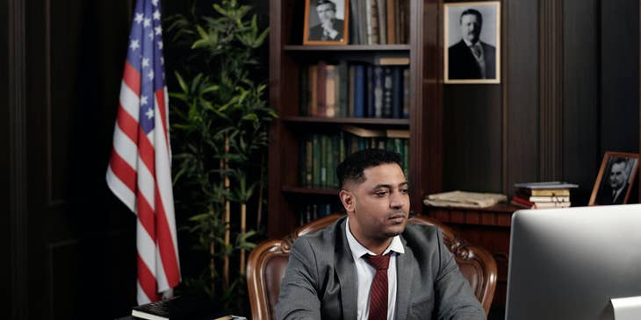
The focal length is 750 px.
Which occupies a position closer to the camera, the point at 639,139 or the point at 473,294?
the point at 473,294

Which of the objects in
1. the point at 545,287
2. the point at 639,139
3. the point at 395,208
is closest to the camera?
the point at 545,287

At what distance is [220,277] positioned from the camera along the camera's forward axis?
3.87 metres

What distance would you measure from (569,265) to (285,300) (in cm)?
102

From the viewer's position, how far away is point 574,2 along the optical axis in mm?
3510

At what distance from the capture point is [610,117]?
3455 millimetres

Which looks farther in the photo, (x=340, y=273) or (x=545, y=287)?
(x=340, y=273)

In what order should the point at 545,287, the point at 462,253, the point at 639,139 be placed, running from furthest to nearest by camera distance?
the point at 639,139
the point at 462,253
the point at 545,287

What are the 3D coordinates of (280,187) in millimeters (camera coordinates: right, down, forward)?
(-194, 132, 3635)

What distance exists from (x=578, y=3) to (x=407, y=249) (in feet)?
6.25

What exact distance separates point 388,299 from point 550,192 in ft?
4.69

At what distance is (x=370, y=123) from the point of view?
347cm

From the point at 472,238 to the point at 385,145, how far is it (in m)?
0.60

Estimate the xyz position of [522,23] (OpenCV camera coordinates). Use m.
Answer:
(0.97, -0.66, 3.60)

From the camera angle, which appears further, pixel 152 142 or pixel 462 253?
pixel 152 142

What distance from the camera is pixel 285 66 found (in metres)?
3.62

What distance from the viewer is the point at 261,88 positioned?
357cm

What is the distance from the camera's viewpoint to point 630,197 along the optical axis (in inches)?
126

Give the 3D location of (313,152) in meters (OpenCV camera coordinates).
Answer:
(-0.03, -0.04, 3.72)

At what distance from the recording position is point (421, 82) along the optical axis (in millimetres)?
3342

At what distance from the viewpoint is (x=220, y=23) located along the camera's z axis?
3729mm

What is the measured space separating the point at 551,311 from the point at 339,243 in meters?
1.07

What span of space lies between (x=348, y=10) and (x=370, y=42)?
20 centimetres
